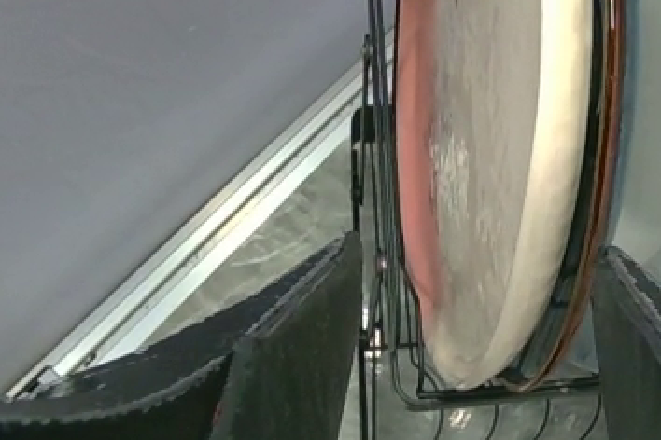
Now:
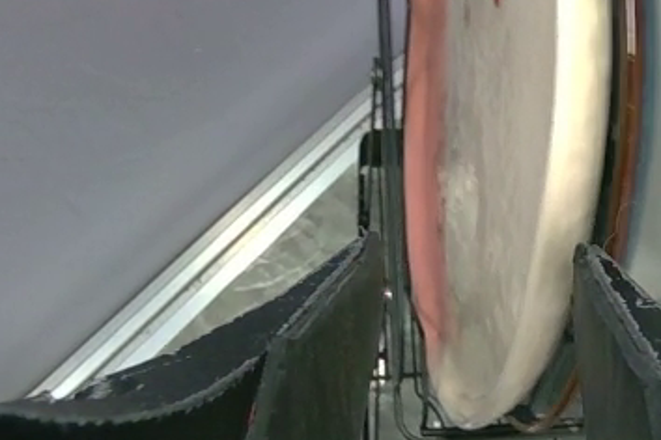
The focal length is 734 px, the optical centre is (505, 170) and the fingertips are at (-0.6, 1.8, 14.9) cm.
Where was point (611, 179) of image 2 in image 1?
[595, 150]
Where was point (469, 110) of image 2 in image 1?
[459, 85]
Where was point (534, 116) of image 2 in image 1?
[521, 90]
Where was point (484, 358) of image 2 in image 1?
[476, 323]
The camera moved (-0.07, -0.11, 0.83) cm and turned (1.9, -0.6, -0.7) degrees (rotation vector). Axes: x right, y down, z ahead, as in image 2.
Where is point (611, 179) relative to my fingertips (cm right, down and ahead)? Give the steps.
In image 1: (595, 150)
Lens distortion: small
With the camera's turn undone = (595, 150) rotated by (-1.9, 0.6, 0.7) degrees = (603, 175)
Disparity in x = 603 − 611 = -8 px, too small to triangulate
Estimated depth ≈ 15.1 cm
Right of the camera = (x − centre x) × depth / focal length = (611 − 505) × 15.1 / 734 = 2.2 cm
Down from the camera = (y − centre y) × depth / focal length = (179 − 170) × 15.1 / 734 = 0.2 cm
Offset = (right, down, depth) − fingertips = (2.2, 0.2, 15.1) − (-0.6, 1.8, 14.9) = (2.8, -1.6, 0.2) cm
Between the fingers? maybe
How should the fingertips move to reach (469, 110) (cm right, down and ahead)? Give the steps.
In image 1: (459, 85)
Lens distortion: small
With the camera's turn undone = (459, 85) rotated by (-1.9, 0.6, 0.7) degrees = (468, 109)
Disparity in x = 468 − 469 = -1 px, too small to triangulate
Estimated depth ≈ 22.9 cm
Right of the camera = (x − centre x) × depth / focal length = (469 − 505) × 22.9 / 734 = -1.1 cm
Down from the camera = (y − centre y) × depth / focal length = (110 − 170) × 22.9 / 734 = -1.9 cm
Offset = (right, down, depth) − fingertips = (-1.1, -1.9, 22.9) − (-0.6, 1.8, 14.9) = (-0.5, -3.7, 8.0) cm
Between the fingers? no
